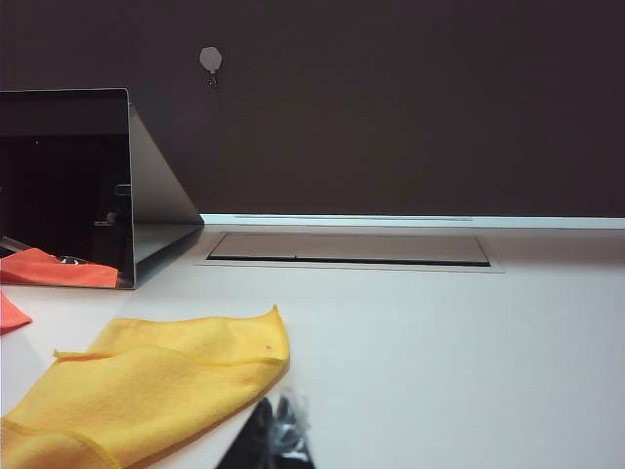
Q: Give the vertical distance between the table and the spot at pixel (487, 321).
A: 0.0 inches
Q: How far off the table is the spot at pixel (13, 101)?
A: 8.4 inches
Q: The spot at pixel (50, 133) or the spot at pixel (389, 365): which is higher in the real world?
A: The spot at pixel (50, 133)
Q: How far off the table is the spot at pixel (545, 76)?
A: 8.5 inches
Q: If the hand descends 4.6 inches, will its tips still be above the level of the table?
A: Yes
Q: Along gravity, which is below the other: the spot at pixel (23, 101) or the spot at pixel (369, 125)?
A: The spot at pixel (369, 125)
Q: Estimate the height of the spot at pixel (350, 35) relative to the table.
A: 10.8 inches
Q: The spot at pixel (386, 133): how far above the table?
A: 5.7 inches
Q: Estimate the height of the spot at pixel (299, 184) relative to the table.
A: 2.7 inches
